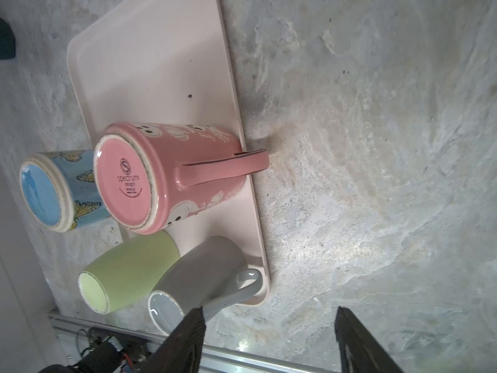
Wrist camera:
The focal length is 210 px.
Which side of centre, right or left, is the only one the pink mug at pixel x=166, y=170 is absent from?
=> Right
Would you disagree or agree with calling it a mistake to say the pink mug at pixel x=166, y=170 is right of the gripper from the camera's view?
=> Agree
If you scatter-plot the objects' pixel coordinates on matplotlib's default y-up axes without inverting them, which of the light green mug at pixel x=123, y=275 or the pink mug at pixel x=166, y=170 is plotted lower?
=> The pink mug
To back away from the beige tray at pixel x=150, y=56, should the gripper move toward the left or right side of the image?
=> Right
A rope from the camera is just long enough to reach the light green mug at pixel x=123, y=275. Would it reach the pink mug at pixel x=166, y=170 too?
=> Yes
